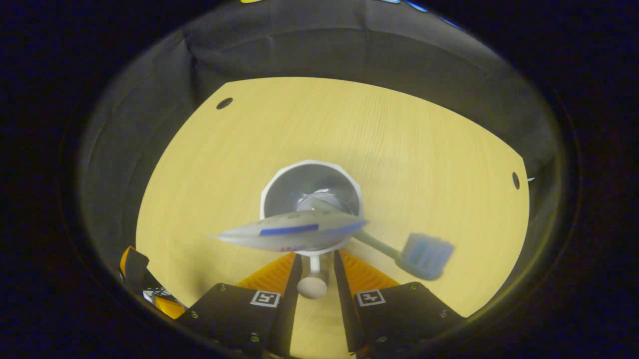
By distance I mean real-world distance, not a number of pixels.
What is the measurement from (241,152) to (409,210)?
30.5 cm

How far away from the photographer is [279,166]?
252mm

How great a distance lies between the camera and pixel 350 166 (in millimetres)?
243

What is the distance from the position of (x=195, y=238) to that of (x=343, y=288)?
0.917 feet

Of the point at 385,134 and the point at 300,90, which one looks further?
the point at 300,90

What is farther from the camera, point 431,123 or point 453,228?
point 431,123

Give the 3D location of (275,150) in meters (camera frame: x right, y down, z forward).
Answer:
(-0.076, -0.066, 0.265)

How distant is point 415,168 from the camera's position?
0.234m

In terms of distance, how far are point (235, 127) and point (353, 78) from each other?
0.353 m

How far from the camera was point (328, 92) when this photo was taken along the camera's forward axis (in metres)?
0.323

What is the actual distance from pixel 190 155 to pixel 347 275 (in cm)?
40.7

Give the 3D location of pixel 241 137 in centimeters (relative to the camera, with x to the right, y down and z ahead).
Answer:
(-15.7, -10.6, 28.5)

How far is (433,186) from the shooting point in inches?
8.59

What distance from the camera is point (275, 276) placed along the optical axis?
93 mm

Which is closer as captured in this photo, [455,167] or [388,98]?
[455,167]

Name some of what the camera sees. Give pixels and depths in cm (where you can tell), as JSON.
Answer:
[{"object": "yellow bench", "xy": [424, 149], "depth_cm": 24.6}, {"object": "toothbrush", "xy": [394, 252]}, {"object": "white cup", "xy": [310, 192]}, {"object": "toothpaste", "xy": [292, 232]}]

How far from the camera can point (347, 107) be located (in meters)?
0.297

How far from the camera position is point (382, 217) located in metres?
0.210
